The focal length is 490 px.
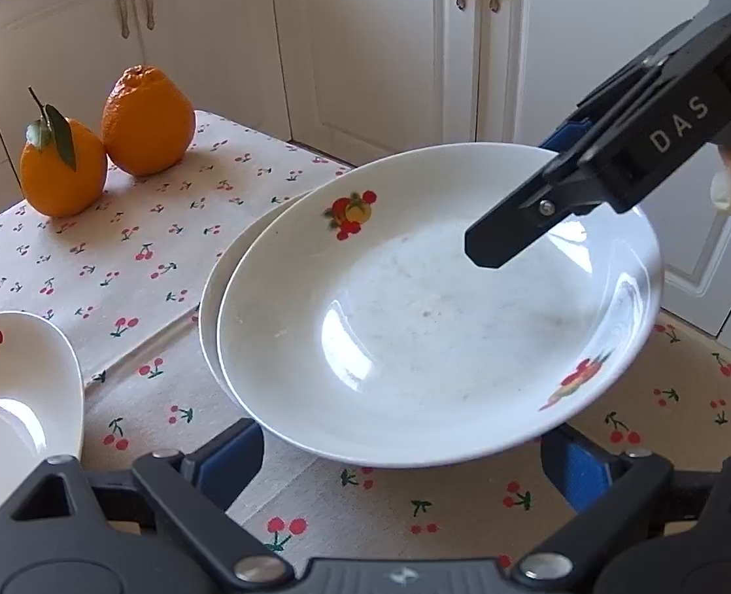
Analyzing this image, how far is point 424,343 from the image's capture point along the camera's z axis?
184 mm

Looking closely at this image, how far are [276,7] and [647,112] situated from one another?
1282 mm

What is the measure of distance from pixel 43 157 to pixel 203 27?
0.92 m

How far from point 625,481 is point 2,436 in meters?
0.27

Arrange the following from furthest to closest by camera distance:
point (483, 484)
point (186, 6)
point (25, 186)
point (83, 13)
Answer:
1. point (186, 6)
2. point (83, 13)
3. point (25, 186)
4. point (483, 484)

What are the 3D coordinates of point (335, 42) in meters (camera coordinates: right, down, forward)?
(-0.082, -0.605, 1.051)

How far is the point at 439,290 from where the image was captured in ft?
0.67

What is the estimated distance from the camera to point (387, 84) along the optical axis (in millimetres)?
1007

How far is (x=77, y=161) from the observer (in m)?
0.32

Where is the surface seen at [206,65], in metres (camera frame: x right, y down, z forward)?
(-0.407, -0.579, 1.084)

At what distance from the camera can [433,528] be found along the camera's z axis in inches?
6.22

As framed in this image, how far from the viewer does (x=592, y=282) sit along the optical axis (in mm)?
172

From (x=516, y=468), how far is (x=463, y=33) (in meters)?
0.83

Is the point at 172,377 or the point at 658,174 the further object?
the point at 172,377

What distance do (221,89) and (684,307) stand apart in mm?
1181

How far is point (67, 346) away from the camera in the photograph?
0.19 m

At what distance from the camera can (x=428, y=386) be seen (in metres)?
0.17

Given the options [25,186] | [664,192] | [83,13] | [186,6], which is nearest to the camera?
[25,186]

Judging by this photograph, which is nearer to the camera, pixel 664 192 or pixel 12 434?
pixel 12 434

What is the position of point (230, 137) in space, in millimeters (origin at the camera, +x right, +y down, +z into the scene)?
(-124, -144, 414)

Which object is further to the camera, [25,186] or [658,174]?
[25,186]

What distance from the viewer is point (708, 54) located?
9.3cm

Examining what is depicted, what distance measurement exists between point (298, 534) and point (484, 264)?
0.12 meters
